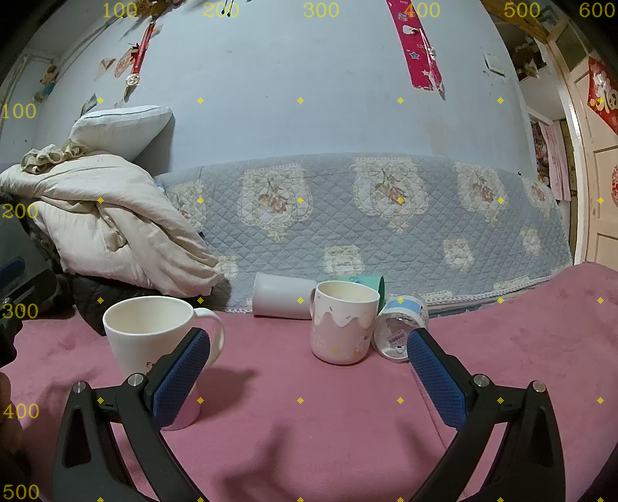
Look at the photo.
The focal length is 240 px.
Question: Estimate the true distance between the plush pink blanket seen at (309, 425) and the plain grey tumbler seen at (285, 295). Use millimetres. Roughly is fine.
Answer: 239

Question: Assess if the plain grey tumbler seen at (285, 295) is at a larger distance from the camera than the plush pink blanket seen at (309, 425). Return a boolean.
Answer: true

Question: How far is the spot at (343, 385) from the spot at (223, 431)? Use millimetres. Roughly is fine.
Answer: 140

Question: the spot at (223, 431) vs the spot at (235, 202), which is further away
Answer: spot at (235, 202)

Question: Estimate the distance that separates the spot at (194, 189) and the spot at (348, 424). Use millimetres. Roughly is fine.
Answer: 651

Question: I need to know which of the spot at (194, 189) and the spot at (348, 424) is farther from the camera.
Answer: spot at (194, 189)

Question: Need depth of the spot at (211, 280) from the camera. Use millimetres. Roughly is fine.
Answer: 429

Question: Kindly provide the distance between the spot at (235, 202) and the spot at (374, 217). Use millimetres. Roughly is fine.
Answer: 350

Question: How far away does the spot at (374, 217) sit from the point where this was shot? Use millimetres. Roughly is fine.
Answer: 535

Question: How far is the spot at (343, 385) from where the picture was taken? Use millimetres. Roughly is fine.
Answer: 238

